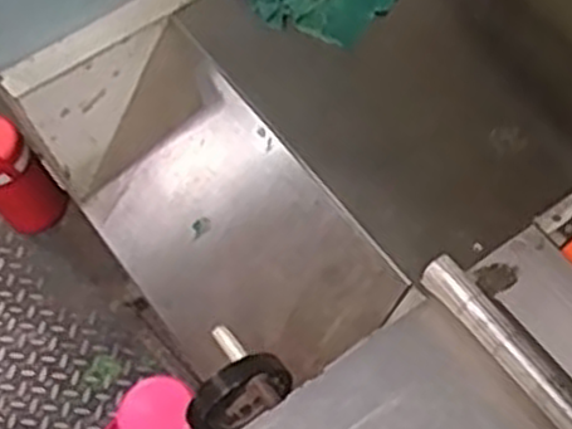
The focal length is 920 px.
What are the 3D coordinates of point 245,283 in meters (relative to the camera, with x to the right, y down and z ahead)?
(-0.047, 0.088, 1.185)

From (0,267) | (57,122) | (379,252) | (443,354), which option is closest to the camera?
(443,354)

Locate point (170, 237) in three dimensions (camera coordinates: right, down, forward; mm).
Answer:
(-151, 32, 1288)

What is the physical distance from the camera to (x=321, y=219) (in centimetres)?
108.8

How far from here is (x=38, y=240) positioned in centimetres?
185.8

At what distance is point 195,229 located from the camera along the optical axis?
1.249 metres

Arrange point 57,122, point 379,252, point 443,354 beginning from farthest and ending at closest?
point 57,122 > point 379,252 > point 443,354

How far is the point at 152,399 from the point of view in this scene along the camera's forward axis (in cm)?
138.0

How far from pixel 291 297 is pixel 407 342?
30.3cm

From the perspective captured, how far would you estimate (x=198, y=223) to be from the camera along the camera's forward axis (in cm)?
124.4

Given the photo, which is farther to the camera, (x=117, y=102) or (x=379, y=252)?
(x=117, y=102)

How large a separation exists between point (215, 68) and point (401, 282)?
1.272 ft

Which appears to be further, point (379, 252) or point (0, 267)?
point (0, 267)

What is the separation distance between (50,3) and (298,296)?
1.556ft

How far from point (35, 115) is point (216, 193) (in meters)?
0.254

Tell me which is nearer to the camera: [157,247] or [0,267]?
[157,247]

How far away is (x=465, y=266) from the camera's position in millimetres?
1001

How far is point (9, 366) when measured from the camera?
171.5 centimetres

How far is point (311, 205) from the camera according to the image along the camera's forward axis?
110.7 cm

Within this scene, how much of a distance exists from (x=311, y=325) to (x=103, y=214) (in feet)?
1.386

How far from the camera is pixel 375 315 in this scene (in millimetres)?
1036

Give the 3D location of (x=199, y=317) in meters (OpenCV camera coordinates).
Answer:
(-0.111, 0.138, 1.257)

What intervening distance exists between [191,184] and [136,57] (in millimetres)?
186
